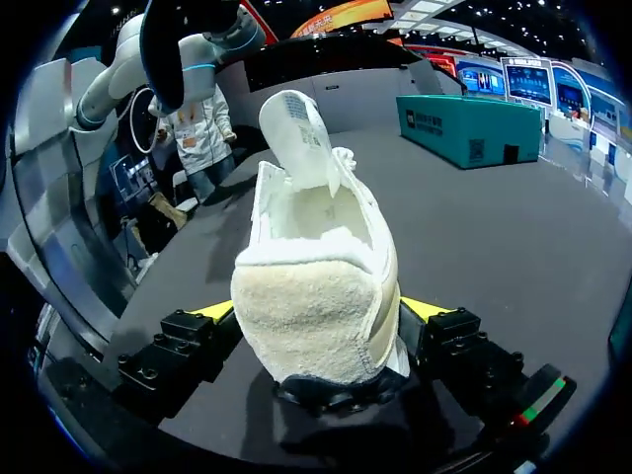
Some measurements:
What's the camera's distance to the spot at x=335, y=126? 93.0 inches
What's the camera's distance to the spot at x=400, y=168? 15.3 inches
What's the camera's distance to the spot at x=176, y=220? 61.2 inches
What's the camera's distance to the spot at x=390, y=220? 10.1 inches
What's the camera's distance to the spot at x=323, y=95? 84.5 inches
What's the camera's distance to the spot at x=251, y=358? 5.6 inches
